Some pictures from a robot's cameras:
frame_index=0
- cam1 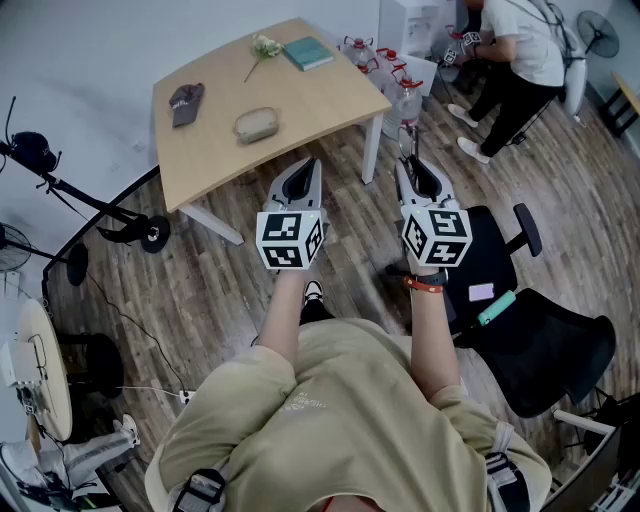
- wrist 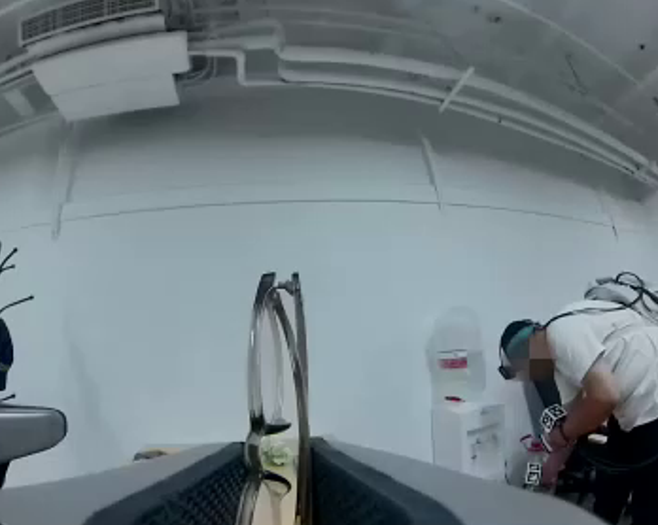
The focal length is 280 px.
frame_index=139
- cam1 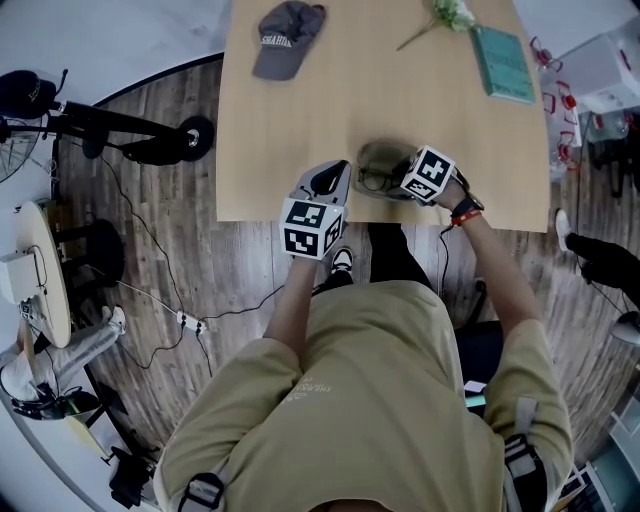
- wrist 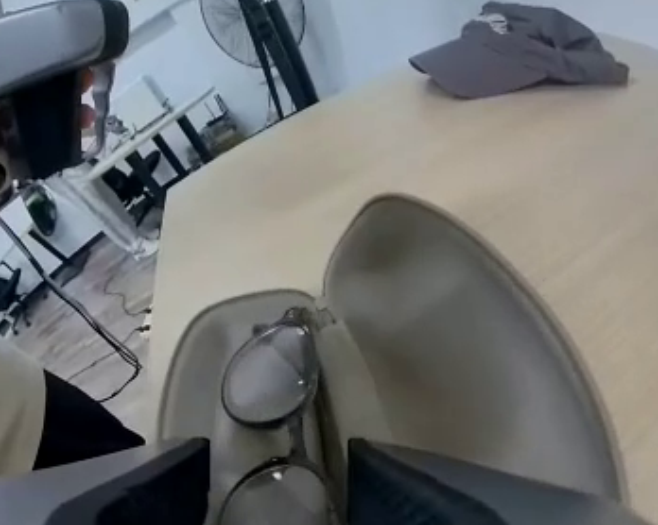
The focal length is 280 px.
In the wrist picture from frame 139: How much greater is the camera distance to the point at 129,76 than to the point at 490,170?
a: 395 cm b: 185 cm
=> b
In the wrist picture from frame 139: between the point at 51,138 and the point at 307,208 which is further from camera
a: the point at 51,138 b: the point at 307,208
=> b
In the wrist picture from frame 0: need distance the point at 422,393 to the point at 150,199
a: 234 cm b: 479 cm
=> a
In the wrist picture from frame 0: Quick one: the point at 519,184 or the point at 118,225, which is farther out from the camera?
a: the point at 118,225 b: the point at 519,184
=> b
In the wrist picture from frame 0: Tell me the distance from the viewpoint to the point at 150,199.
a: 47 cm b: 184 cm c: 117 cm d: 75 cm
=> b
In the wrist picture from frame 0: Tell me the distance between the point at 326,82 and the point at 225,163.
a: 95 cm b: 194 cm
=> a
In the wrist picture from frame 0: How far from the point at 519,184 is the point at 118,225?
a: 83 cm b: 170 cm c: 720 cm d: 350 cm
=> d
